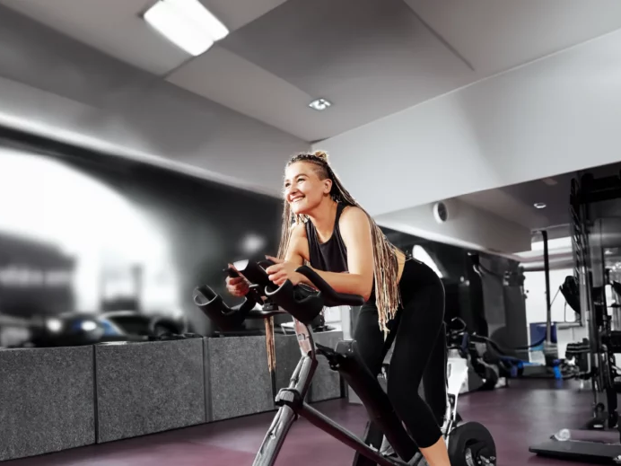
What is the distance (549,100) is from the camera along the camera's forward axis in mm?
3501

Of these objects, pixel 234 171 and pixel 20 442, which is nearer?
pixel 20 442

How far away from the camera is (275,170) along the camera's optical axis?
5010mm

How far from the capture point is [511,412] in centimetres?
359

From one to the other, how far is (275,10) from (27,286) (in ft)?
7.29

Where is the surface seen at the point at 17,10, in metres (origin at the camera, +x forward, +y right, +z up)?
(3.40, -1.76, 1.34)

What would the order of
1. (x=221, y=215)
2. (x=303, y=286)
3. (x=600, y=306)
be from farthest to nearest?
(x=221, y=215), (x=600, y=306), (x=303, y=286)

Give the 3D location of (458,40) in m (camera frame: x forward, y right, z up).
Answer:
(3.66, 0.97, 1.26)

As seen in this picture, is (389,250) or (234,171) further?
(234,171)

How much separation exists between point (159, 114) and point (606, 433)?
11.6ft

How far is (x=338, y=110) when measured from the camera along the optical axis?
453 centimetres

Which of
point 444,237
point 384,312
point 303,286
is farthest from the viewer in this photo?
point 444,237

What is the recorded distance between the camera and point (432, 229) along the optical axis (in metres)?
3.96

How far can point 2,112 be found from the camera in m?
3.33

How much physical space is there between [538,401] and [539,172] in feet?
4.63

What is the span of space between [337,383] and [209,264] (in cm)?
178

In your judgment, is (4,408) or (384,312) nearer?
(384,312)

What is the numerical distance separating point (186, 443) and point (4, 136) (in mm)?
2114

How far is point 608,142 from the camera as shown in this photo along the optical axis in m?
3.22

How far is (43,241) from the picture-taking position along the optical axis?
11.3 feet

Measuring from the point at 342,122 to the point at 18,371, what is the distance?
2.94 m

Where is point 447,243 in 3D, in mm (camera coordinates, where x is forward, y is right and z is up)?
(3802, 932, -73)

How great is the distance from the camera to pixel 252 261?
1.26m
